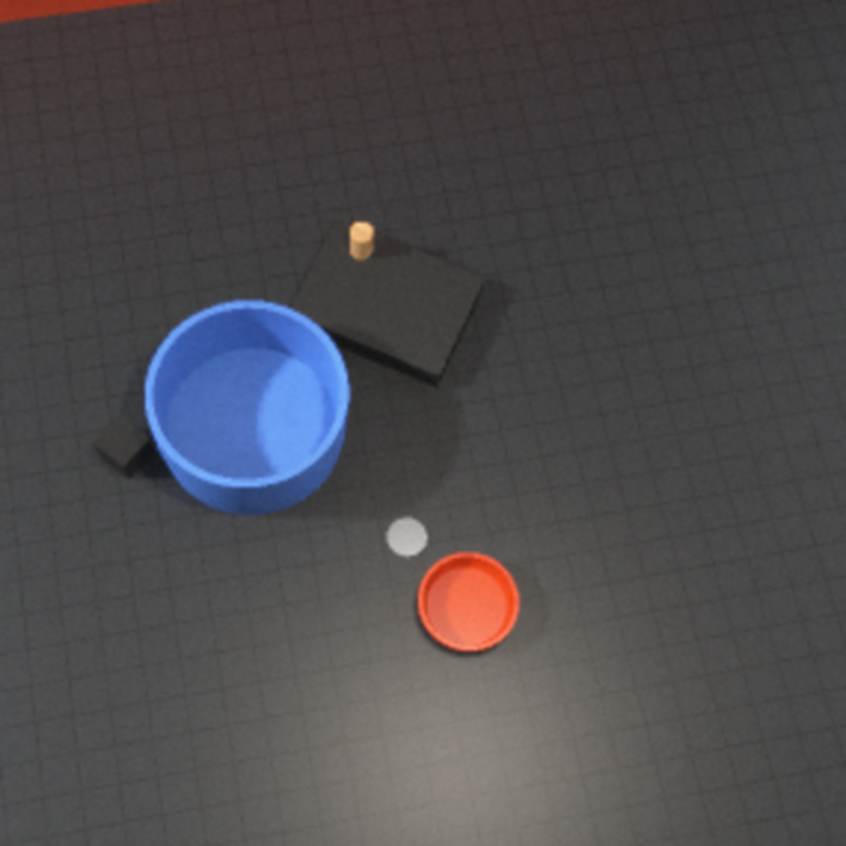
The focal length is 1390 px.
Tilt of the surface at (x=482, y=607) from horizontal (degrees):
0
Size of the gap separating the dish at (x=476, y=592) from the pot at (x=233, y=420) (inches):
3
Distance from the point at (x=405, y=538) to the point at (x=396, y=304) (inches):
6
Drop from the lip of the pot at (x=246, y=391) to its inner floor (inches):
2
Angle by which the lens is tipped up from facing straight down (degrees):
23
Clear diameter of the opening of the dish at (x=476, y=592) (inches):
2
